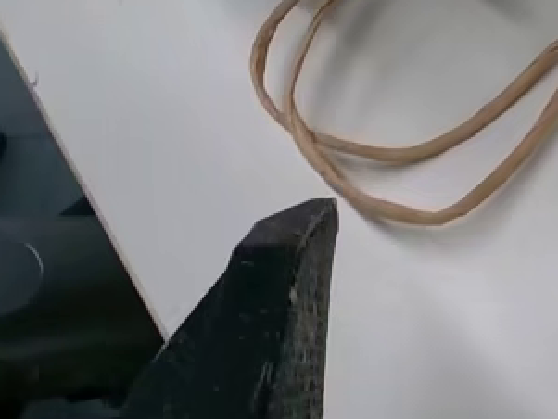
Q1. Work out how far the surface at [71, 60] is from the camera's viewpoint. Measure in mm. Digits only.
A1. 239

Q2. depth of the surface at [434, 251]
Measure in mm. Digits only.
A2. 169

Q3. Let me check the distance from the surface at [360, 208] to the surface at [69, 356]. Measure in mm. Digits only.
A3. 249

Q4. Checking: how far is the surface at [455, 112] from my camera right now, in mm? Digits only.
A4. 183

Q5. In the actual world, the surface at [151, 288] is how far from the surface at [455, 112], in mm? Digits only.
A5. 89

Q6. Report the depth difference of the surface at [151, 288] with respect to the surface at [165, 373]. Measure in mm. Digits only.
A6. 126

